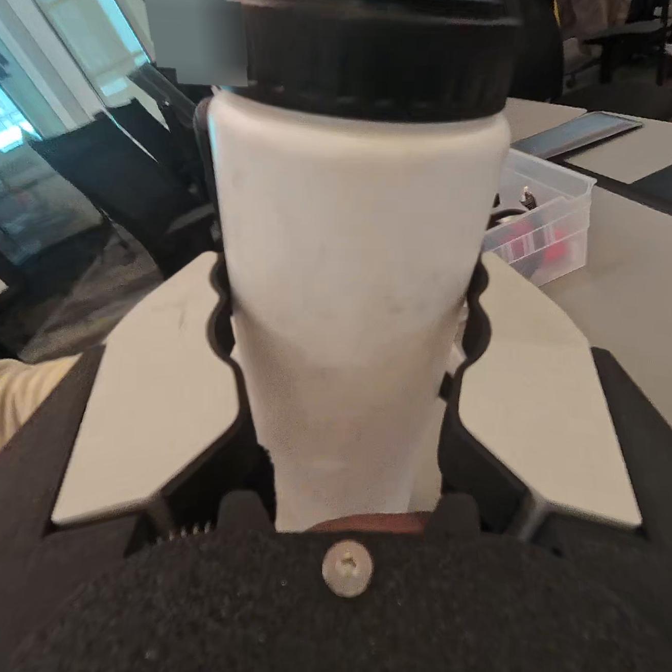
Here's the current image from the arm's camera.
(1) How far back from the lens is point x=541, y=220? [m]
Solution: approx. 0.380 m
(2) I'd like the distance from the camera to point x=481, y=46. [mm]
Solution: approx. 69 mm
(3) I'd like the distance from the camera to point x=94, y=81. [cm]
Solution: approx. 428.3 cm
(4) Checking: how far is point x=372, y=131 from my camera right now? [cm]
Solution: approx. 7.1 cm
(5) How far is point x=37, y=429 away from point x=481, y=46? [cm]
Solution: approx. 10.4 cm
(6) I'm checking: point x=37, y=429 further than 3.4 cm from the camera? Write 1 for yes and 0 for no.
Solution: 1
